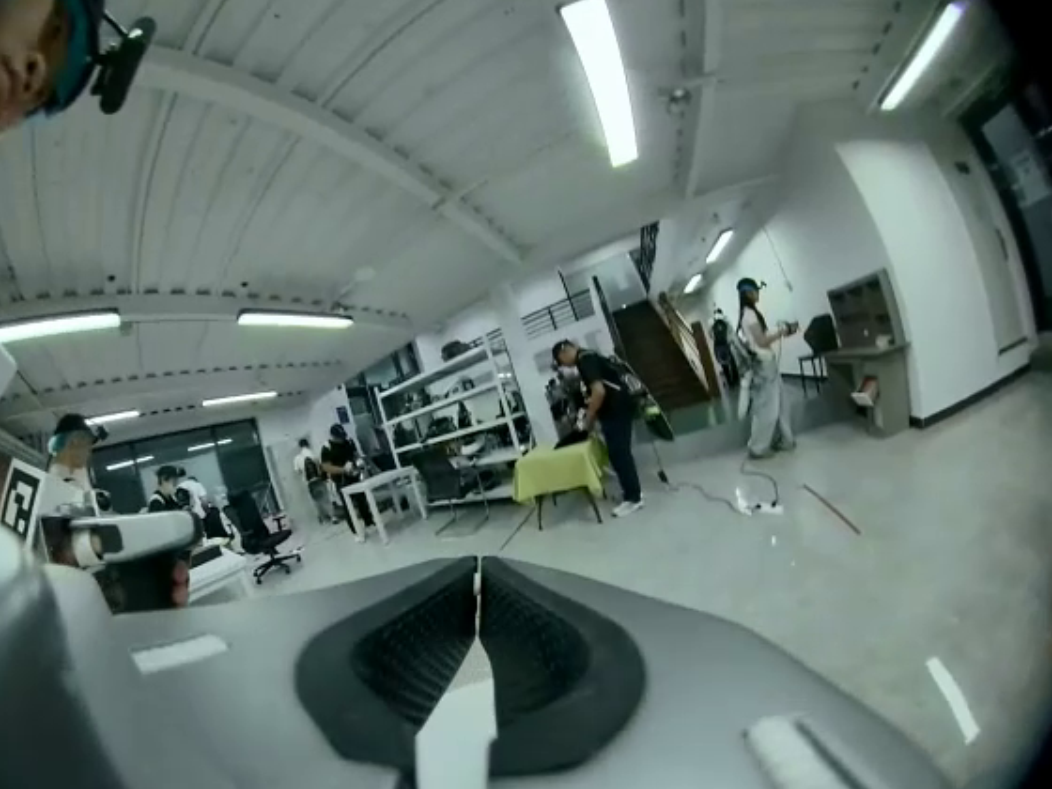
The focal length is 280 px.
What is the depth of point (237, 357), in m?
1.652
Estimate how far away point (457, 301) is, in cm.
197.3
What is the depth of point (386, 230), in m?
1.149
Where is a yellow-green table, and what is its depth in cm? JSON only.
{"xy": [564, 470], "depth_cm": 125.9}
